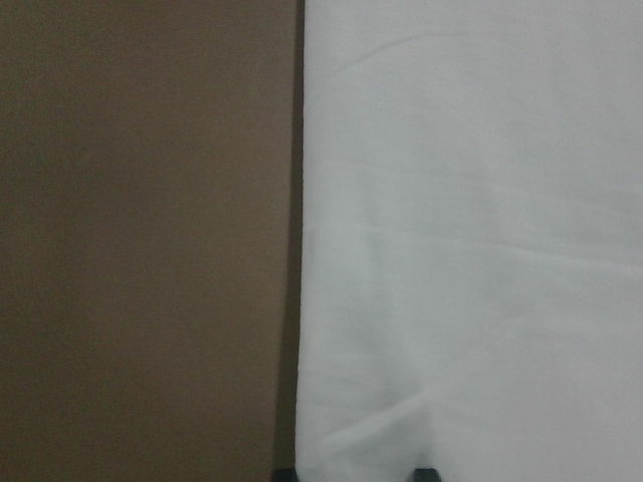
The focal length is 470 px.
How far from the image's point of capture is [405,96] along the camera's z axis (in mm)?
202

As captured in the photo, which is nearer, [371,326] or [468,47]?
[371,326]

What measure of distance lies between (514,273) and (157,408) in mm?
142

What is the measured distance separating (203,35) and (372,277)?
0.126 metres

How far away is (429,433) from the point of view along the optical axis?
0.520 feet

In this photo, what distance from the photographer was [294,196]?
0.186m

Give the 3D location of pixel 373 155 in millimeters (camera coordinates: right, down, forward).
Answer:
(21, -36, 191)

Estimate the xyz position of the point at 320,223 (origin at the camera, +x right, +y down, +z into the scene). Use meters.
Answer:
(0.000, -0.008, 0.180)

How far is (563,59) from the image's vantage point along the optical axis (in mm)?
221

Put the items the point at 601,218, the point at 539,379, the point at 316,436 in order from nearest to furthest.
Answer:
the point at 316,436 < the point at 539,379 < the point at 601,218

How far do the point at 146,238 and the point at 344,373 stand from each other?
3.43 inches

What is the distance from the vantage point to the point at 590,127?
0.212m

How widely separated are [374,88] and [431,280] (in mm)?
86

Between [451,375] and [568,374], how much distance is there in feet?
0.155

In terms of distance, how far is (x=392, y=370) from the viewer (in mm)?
164

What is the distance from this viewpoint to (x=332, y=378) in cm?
16.0

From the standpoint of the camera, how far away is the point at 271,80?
0.199 metres

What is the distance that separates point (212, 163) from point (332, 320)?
0.078 metres

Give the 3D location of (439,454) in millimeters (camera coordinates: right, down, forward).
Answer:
(40, 71, 158)

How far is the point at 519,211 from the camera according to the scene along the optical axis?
19.4 centimetres

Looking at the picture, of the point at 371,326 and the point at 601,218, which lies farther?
the point at 601,218

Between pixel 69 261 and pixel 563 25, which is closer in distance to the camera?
pixel 69 261

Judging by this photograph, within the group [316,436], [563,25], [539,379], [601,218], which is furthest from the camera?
[563,25]
